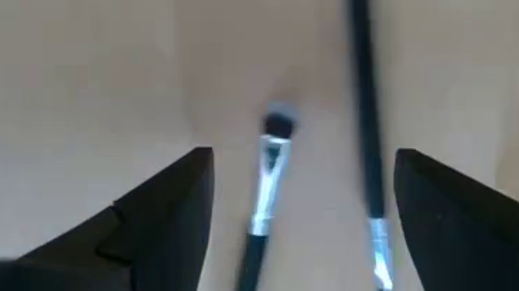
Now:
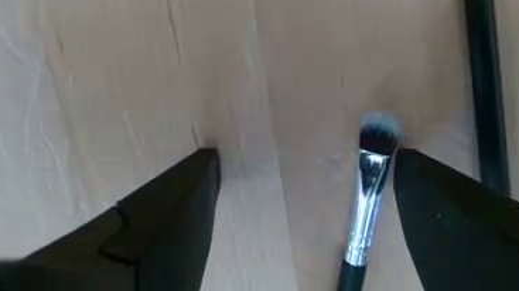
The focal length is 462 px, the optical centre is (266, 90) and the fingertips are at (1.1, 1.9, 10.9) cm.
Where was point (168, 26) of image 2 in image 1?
[84, 16]
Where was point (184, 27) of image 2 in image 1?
[103, 18]
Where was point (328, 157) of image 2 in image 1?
[234, 138]
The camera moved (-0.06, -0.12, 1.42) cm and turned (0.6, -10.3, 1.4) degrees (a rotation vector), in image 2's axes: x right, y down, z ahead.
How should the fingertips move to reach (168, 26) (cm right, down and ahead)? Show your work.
Match in image 1: (84, 16)
Lens distortion: small
Without the rotation = (84, 16) rotated by (-0.6, 10.3, -1.4) degrees = (173, 28)
Parallax in x = 173 - 168 = 5 px, too small to triangulate
Depth by eye ≈ 9.3 cm
Right of the camera = (x - centre x) * depth / focal length = (168 - 266) * 9.3 / 462 = -2.0 cm
Down from the camera = (y - centre y) * depth / focal length = (26 - 90) * 9.3 / 462 = -1.3 cm
Offset = (right, down, depth) - fingertips = (-2.0, -1.3, 9.3) - (1.1, 1.9, 10.9) = (-3.1, -3.2, -1.6) cm
Between the fingers? no
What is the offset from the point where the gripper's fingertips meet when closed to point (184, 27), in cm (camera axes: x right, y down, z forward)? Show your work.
Match in image 1: (103, 18)
Lens distortion: small
Without the rotation = (103, 18) rotated by (-0.6, 10.3, -1.4) degrees = (190, 29)
Parallax in x = 190 - 184 = 6 px, too small to triangulate
Depth by eye ≈ 9.3 cm
Right of the camera = (x - centre x) * depth / focal length = (184 - 266) * 9.3 / 462 = -1.7 cm
Down from the camera = (y - centre y) * depth / focal length = (27 - 90) * 9.3 / 462 = -1.3 cm
Offset = (right, down, depth) - fingertips = (-1.7, -1.3, 9.3) - (1.1, 1.9, 10.9) = (-2.8, -3.2, -1.6) cm
Between the fingers? no
